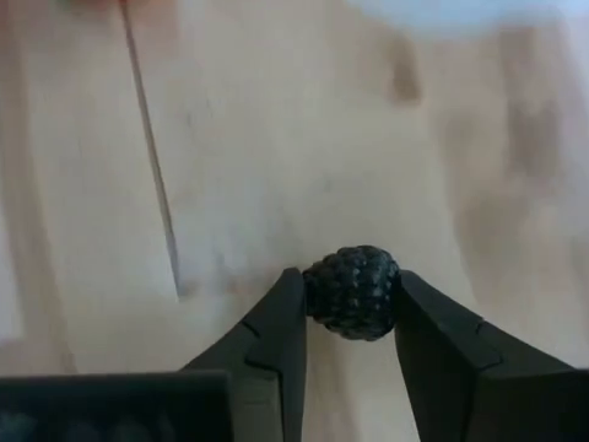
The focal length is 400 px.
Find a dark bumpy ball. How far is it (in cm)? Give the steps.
Position in the image: (351, 281)
Opposite edges: (350, 247), (350, 338)
Span in pixels = 338 - 247 = 91 px
Physical span ≈ 2.3 cm
Depth = focal length * physical span / span in pixels = 400 * 2.3 / 91 = 10.1 cm
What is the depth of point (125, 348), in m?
0.115
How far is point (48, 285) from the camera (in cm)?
11.4
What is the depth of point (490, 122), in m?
0.131
